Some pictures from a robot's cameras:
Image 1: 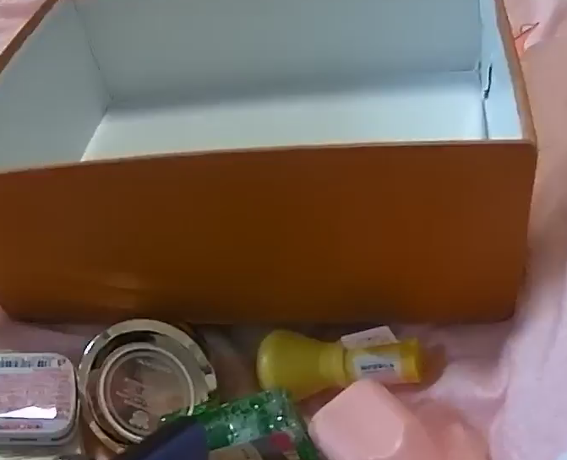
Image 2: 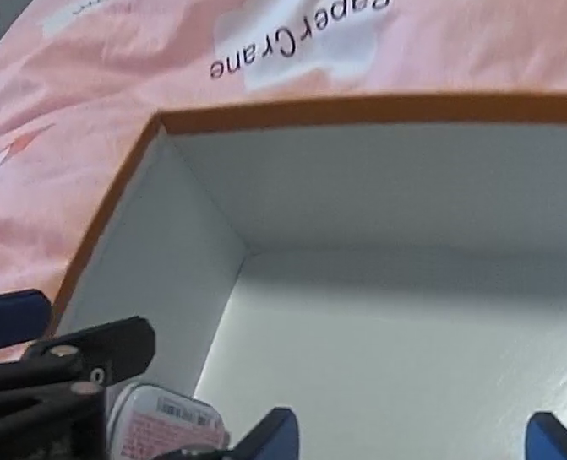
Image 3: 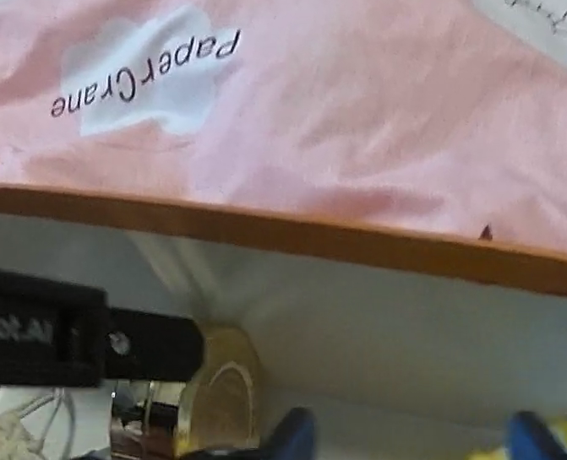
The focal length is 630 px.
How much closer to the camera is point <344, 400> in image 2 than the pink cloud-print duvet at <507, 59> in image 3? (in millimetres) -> 72
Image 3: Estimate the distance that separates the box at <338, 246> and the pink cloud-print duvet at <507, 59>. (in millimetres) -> 259
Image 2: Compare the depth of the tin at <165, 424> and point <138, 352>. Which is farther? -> tin at <165, 424>
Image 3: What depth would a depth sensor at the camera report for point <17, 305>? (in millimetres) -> 107
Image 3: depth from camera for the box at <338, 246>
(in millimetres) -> 175
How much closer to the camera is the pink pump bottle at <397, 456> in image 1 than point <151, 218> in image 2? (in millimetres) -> 54
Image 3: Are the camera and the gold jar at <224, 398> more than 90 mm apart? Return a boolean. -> True
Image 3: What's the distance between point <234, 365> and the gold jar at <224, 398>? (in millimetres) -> 13
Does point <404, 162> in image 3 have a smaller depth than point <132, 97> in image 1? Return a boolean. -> True
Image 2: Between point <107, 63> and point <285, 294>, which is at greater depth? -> point <107, 63>
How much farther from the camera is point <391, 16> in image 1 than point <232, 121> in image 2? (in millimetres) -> 121
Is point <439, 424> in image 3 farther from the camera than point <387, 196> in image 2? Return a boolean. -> False
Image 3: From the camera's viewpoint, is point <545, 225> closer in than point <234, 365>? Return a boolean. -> False
